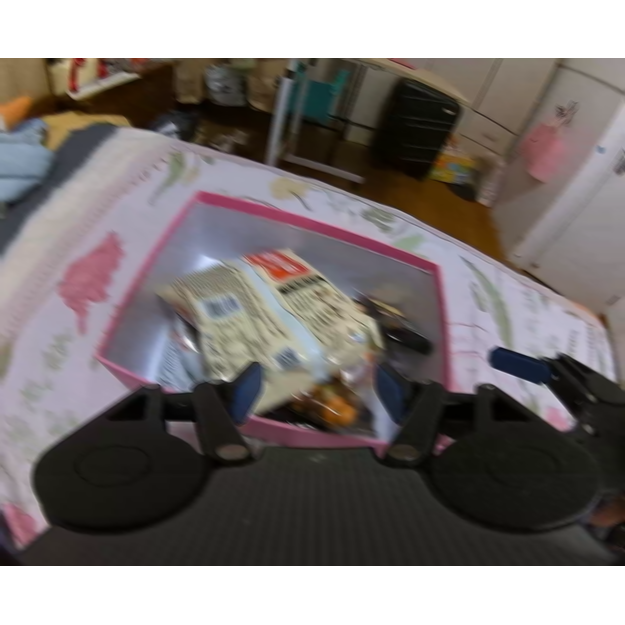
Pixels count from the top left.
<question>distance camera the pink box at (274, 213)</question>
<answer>293 millimeters</answer>
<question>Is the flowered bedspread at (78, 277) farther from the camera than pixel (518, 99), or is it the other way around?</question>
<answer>Pixel (518, 99)</answer>
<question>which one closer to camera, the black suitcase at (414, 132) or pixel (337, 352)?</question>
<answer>Pixel (337, 352)</answer>
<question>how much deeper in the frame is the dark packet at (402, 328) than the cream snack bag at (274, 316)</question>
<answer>78 millimeters</answer>
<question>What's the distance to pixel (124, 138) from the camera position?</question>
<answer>482 millimeters</answer>
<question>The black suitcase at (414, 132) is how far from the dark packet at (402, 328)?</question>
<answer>1375 millimeters</answer>
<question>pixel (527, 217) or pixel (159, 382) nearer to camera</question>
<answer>Pixel (159, 382)</answer>
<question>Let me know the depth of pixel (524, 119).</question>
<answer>1157 millimeters</answer>
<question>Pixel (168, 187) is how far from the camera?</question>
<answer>443 millimeters</answer>
